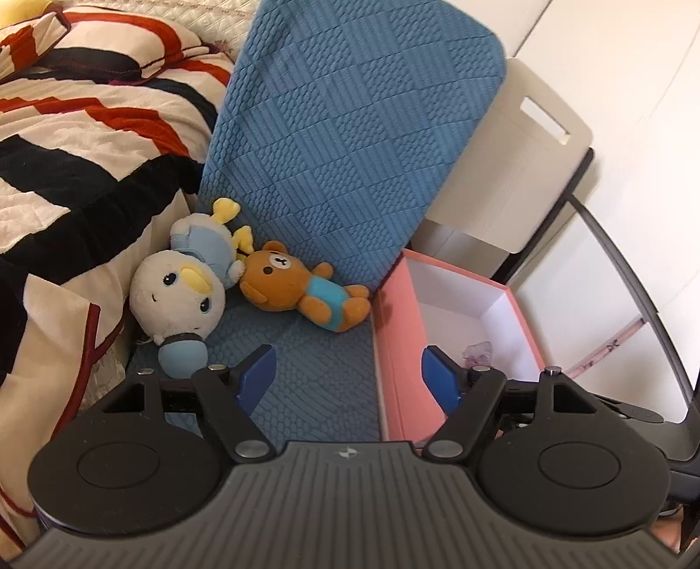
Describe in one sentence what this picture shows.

A black gripper faces two plush toys on a blue quilted surface, with striped bedding on the left and an open pink box on the right.

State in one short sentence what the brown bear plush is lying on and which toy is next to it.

The brown bear plush is lying on a blue quilted surface, next to a white plush with a yellow beak.

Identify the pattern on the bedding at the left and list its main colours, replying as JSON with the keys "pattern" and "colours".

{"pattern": "striped", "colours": ["cream", "black", "red"]}

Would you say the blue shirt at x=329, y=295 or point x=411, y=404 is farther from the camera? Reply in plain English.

The blue shirt at x=329, y=295 is further away.

